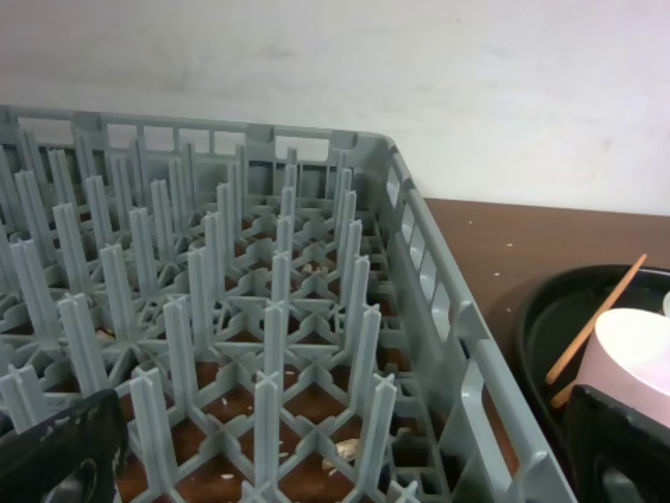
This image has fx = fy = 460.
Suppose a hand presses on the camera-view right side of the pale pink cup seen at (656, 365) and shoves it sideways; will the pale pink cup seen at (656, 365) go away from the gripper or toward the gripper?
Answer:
toward the gripper
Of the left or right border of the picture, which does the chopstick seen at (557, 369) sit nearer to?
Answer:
right
